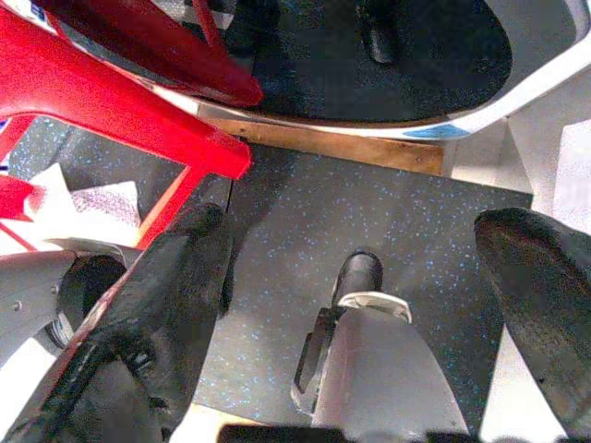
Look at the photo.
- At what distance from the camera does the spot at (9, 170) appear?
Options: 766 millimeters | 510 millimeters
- 766 millimeters
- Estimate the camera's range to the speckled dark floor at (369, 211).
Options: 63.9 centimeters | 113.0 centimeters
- 63.9 centimeters
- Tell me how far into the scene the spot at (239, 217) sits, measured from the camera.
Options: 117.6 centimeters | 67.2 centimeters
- 67.2 centimeters
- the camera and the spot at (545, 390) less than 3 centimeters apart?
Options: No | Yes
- No
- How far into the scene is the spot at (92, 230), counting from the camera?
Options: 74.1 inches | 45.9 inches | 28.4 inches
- 28.4 inches
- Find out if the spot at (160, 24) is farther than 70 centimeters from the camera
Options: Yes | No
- No
